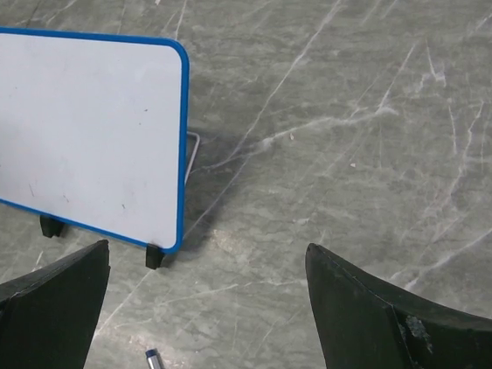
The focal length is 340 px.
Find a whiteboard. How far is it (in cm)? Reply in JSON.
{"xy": [79, 114], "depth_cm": 35.4}
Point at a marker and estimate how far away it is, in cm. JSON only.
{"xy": [153, 360], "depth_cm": 37.0}
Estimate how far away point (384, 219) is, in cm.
35.8
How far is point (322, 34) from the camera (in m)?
0.432
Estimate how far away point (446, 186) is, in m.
0.353
